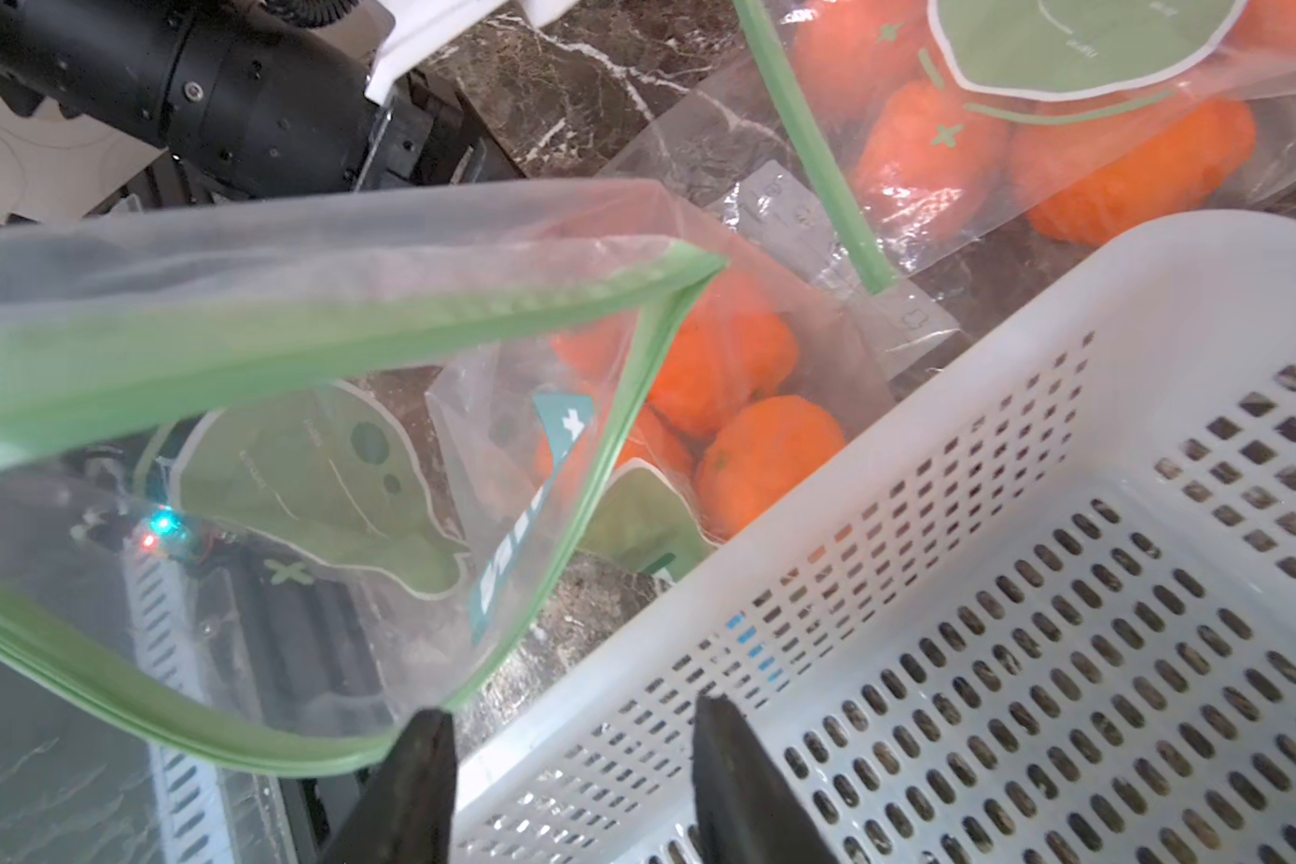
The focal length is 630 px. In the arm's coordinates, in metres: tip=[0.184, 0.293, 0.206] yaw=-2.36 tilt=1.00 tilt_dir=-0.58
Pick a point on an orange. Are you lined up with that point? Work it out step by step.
Orange: at (1163, 178)
Going straight down, the gripper lands at: (721, 742)
Error right in the picture ≈ 0.189 m
Error up in the picture ≈ 0.175 m
Picture right, in the arm's axes = (cos(yaw), sin(yaw)) = (cos(-2.36), sin(-2.36)) = (-0.710, -0.704)
Picture up, in the arm's axes = (-sin(yaw), cos(yaw)) = (0.704, -0.710)
Move = error right * picture right + error up * picture up = 0.189 * (-0.710, -0.704) + 0.175 * (0.704, -0.710) = (-0.011, -0.257) m
New position = tip + move = (0.184, 0.293) + (-0.011, -0.257) = (0.173, 0.036) m
Length of the move = sqrt((-0.011)^2 + (-0.257)^2) = 0.257 m
Lined up (within 0.02 m)? 0.257 >= 0.02, so no
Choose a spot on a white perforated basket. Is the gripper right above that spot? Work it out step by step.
White perforated basket: at (1088, 641)
Going straight down, the gripper lands at: (721, 742)
Error right in the picture ≈ 0.138 m
Error up in the picture ≈ 0.031 m
Picture right, in the arm's axes = (cos(yaw), sin(yaw)) = (cos(-2.36), sin(-2.36)) = (-0.710, -0.704)
Picture up, in the arm's axes = (-sin(yaw), cos(yaw)) = (0.704, -0.710)
Move = error right * picture right + error up * picture up = 0.138 * (-0.710, -0.704) + 0.031 * (0.704, -0.710) = (-0.076, -0.119) m
New position = tip + move = (0.184, 0.293) + (-0.076, -0.119) = (0.108, 0.174) m
Length of the move = sqrt((-0.076)^2 + (-0.119)^2) = 0.141 m
Lined up (within 0.02 m)? 0.141 >= 0.02, so no
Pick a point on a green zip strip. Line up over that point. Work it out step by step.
Green zip strip: at (758, 26)
Going straight down, the gripper lands at: (721, 742)
Error right in the picture ≈ 0.058 m
Error up in the picture ≈ 0.296 m
Picture right, in the arm's axes = (cos(yaw), sin(yaw)) = (cos(-2.36), sin(-2.36)) = (-0.710, -0.704)
Picture up, in the arm's axes = (-sin(yaw), cos(yaw)) = (0.704, -0.710)
Move = error right * picture right + error up * picture up = 0.058 * (-0.710, -0.704) + 0.296 * (0.704, -0.710) = (0.167, -0.251) m
New position = tip + move = (0.184, 0.293) + (0.167, -0.251) = (0.351, 0.042) m
Length of the move = sqrt(0.167^2 + (-0.251)^2) = 0.301 m
Lined up before the move (within 0.02 m)? 0.301 >= 0.02, so no
